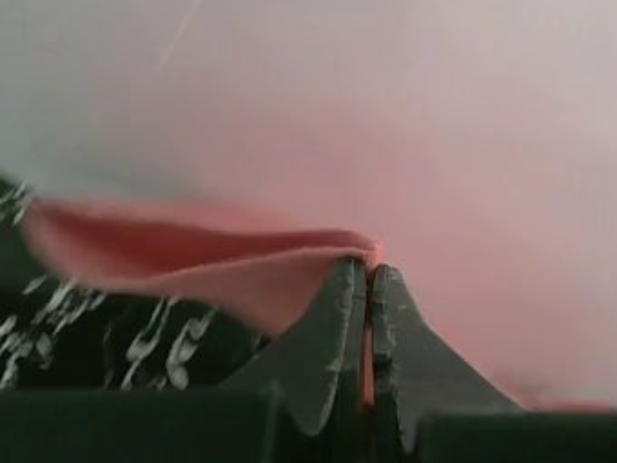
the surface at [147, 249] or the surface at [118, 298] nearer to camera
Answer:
surface at [147, 249]
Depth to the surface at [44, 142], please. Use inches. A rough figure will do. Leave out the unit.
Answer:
25
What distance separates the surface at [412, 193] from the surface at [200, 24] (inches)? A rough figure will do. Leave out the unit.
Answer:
9
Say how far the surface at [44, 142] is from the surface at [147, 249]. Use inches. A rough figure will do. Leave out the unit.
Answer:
20
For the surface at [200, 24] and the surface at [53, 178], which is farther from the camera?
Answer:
surface at [53, 178]
